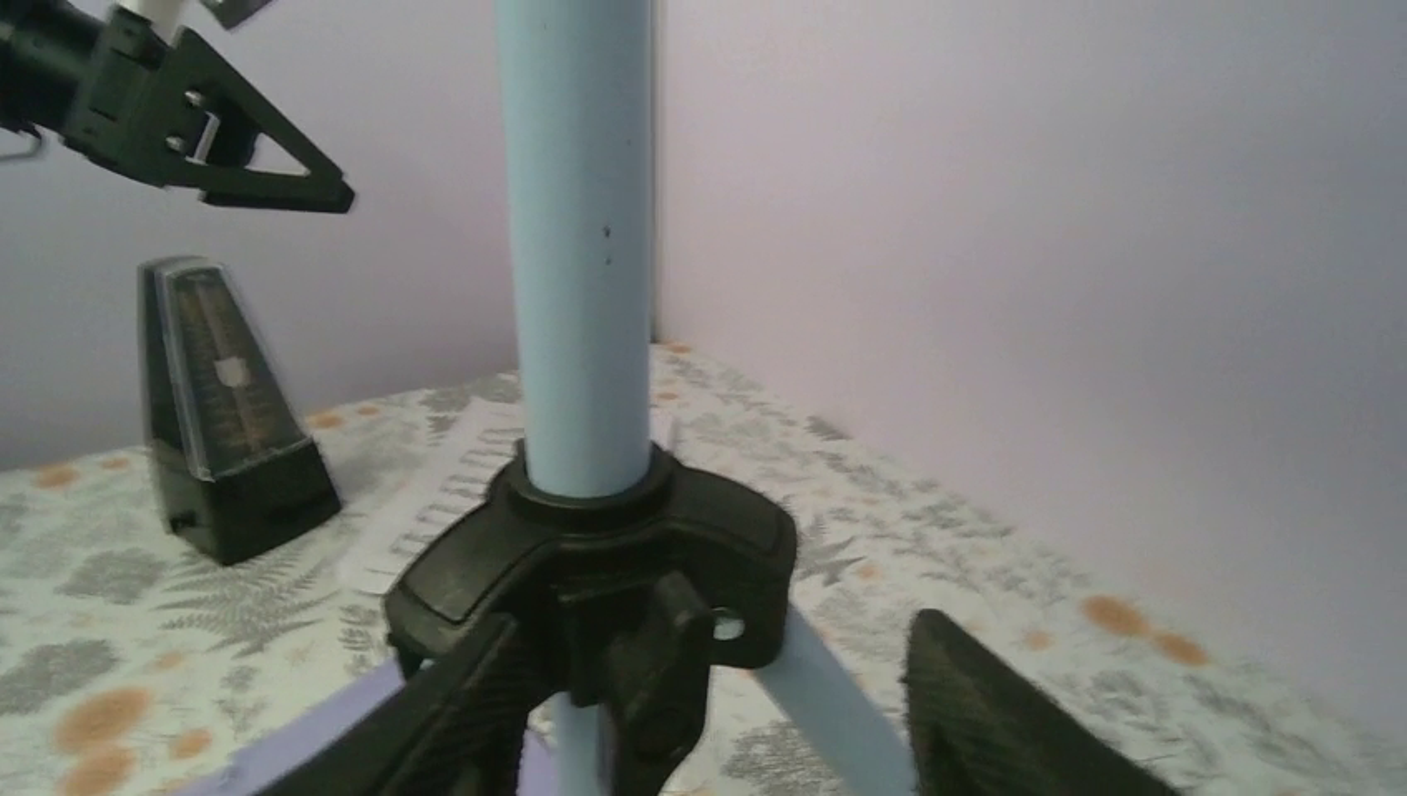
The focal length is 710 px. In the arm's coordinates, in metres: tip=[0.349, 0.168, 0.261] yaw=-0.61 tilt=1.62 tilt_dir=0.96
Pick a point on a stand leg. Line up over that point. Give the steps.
Stand leg: pixel (808, 684)
Spot straight below the gripper: (720, 657)
Offset right in the picture ≈ 0.016 m
Offset up in the picture ≈ 0.016 m (measured parallel to the ground, though from here the point appears below the landing spot)
Picture right, in the arm's axes = (cos(yaw), sin(yaw)) = (cos(-0.61), sin(-0.61)) = (0.820, -0.573)
Picture up, in the arm's axes = (-sin(yaw), cos(yaw)) = (0.573, 0.820)
Move = offset right × picture right + offset up × picture up = 0.016 × (0.820, -0.573) + 0.016 × (0.573, 0.820) = (0.022, 0.004) m
Target = tip + move = (0.349, 0.168) + (0.022, 0.004) = (0.371, 0.172) m
Length of the move = √(0.022² + 0.004²) = 0.022 m
Lined up to begin with (within 0.02 m)? 0.022 ≥ 0.02, so no
